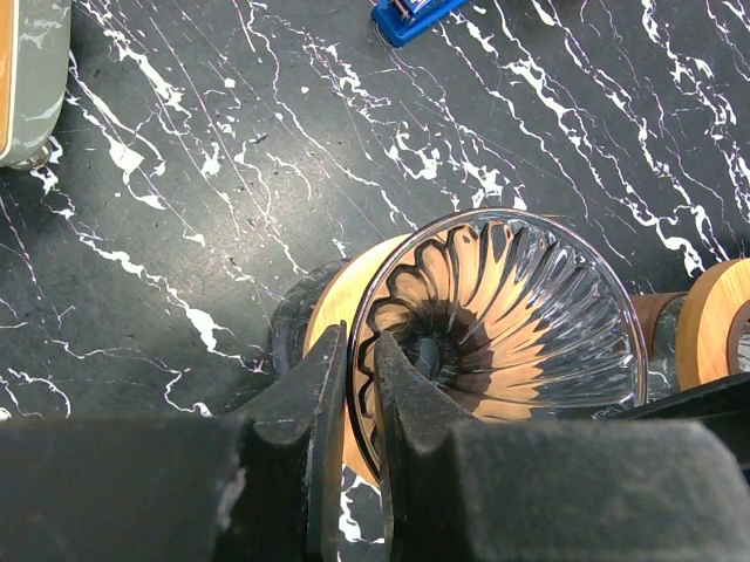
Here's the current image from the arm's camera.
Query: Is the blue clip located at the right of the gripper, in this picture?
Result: yes
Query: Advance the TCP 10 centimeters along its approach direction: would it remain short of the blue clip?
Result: yes
